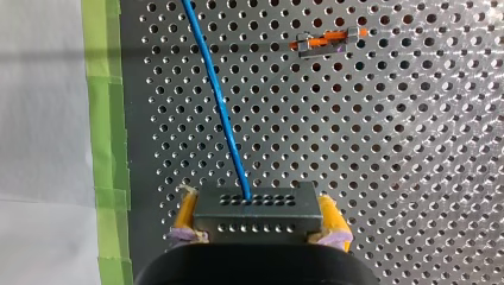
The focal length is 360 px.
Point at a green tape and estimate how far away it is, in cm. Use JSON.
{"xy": [107, 119], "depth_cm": 39.0}
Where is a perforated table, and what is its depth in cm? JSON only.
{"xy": [386, 178], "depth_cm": 36.6}
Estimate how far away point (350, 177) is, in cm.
37.0
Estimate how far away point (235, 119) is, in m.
0.370
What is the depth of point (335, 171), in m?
0.370
